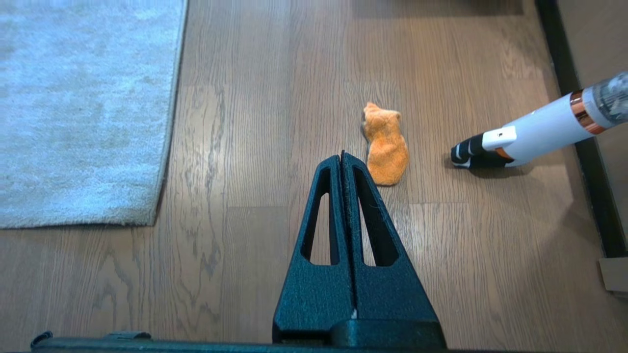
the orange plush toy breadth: 2.9 inches.
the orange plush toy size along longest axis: 6.3 inches.
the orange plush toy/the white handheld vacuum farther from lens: The orange plush toy.
